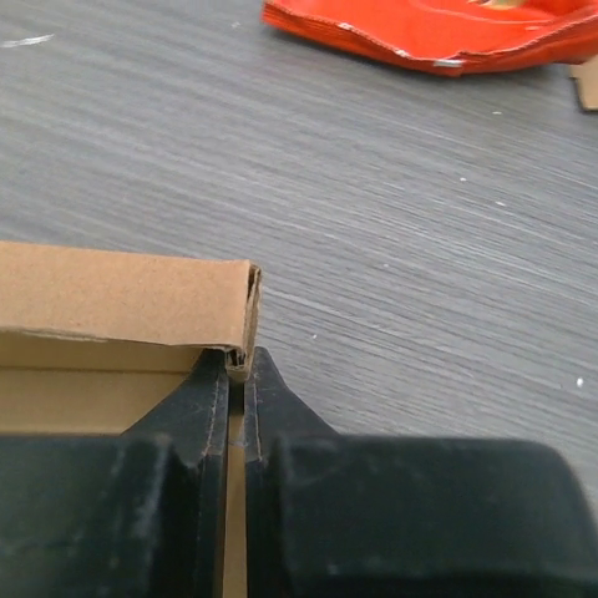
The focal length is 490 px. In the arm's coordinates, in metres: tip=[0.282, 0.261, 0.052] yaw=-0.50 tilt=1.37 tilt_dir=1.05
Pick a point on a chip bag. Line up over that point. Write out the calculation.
Chip bag: at (452, 37)
Going straight down, the gripper lands at: (236, 357)
Gap right in the image ≈ 0.121 m
Gap up in the image ≈ 0.203 m
Image right, in the arm's axes = (cos(yaw), sin(yaw)) = (cos(-0.50), sin(-0.50)) = (0.878, -0.479)
Image up, in the arm's axes = (-sin(yaw), cos(yaw)) = (0.479, 0.878)
Move = gap right × image right + gap up × image up = 0.121 × (0.878, -0.479) + 0.203 × (0.479, 0.878) = (0.203, 0.120) m
New position = tip + move = (0.282, 0.261) + (0.203, 0.120) = (0.485, 0.381) m
Distance to move = √(0.203² + 0.120²) = 0.236 m
Already lined up (within 0.02 m)? 0.236 ≥ 0.02, so no
